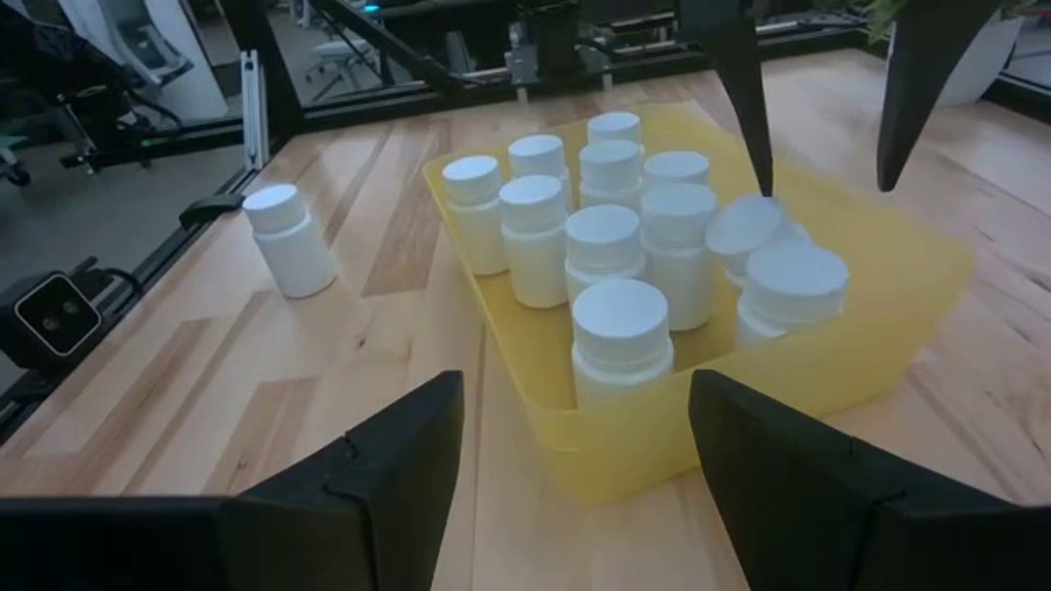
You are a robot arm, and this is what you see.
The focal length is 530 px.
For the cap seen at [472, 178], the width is 3.3 centimetres.
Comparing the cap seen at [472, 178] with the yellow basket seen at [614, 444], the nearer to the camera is the yellow basket.
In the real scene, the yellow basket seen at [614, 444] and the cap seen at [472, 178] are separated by 19.2 centimetres, point to point.
